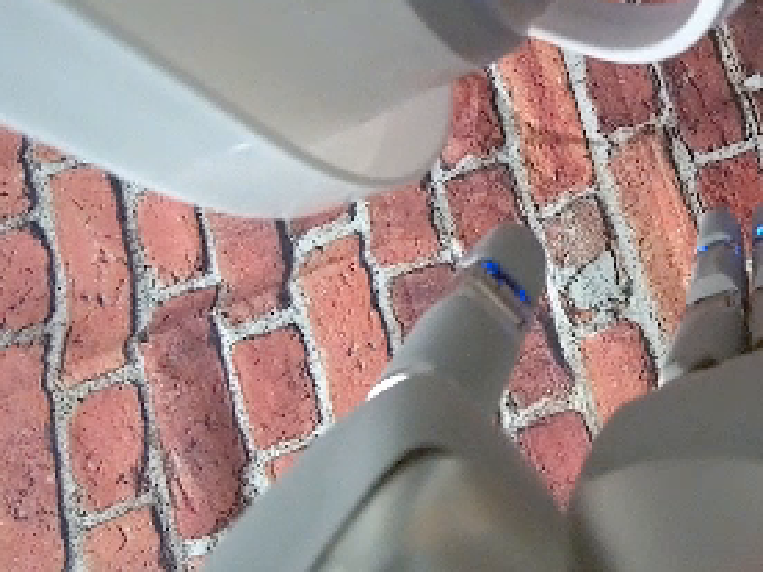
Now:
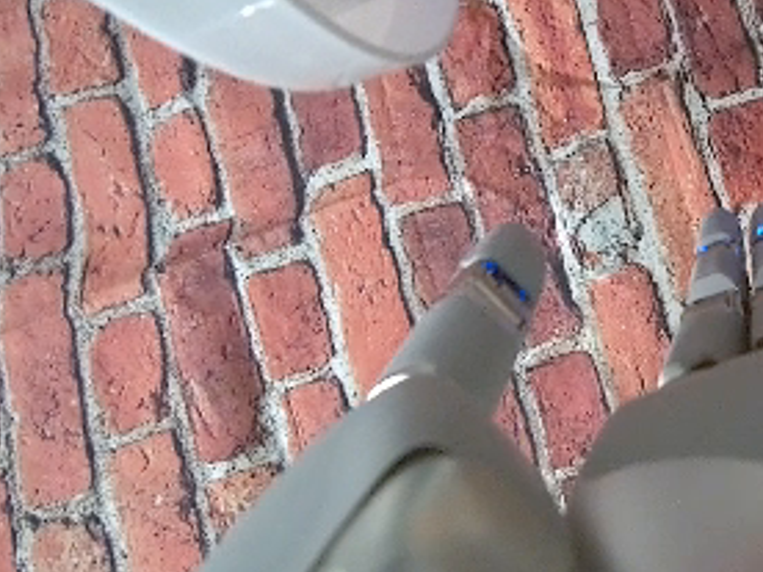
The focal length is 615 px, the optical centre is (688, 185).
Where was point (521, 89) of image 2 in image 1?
[510, 148]
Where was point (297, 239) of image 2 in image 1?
[284, 303]
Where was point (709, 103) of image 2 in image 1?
[696, 158]
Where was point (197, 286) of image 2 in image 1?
[181, 354]
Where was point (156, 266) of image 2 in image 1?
[139, 335]
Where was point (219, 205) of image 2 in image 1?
[206, 271]
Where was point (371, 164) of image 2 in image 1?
[361, 226]
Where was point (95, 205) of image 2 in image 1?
[78, 274]
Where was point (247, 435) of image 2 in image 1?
[230, 508]
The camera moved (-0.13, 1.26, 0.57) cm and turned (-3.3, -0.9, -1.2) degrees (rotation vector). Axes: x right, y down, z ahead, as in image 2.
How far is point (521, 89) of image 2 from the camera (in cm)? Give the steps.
Match in image 1: (510, 148)
Lens distortion: small, but non-square pixels can throw off triangulation
Estimated depth ≈ 53.1 cm
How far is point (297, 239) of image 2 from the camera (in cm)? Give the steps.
Match in image 1: (284, 303)
Lens distortion: small, but non-square pixels can throw off triangulation
Estimated depth ≈ 52.2 cm
